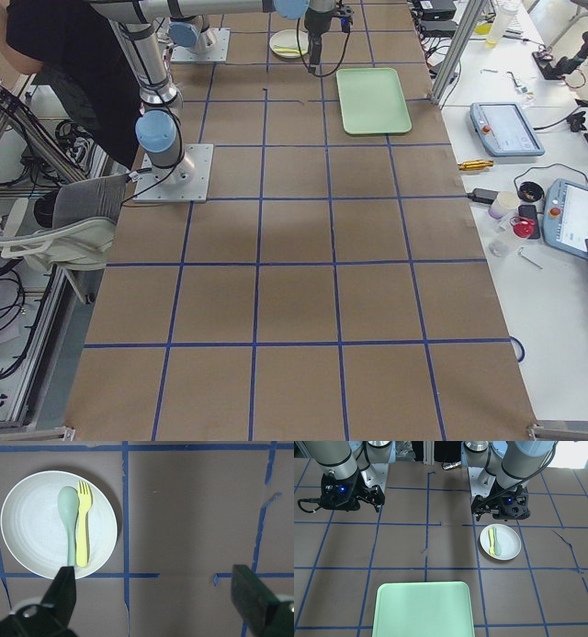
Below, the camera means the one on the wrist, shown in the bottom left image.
<question>Sideways adjustment for the plate at (28, 532)?
a: left by 20.7 centimetres
b: right by 20.7 centimetres</question>
<answer>a: left by 20.7 centimetres</answer>
<question>Still short of the plate at (28, 532) after the jaws advance 70 centimetres straight ahead?
a: Yes
b: No</question>
<answer>b: No</answer>
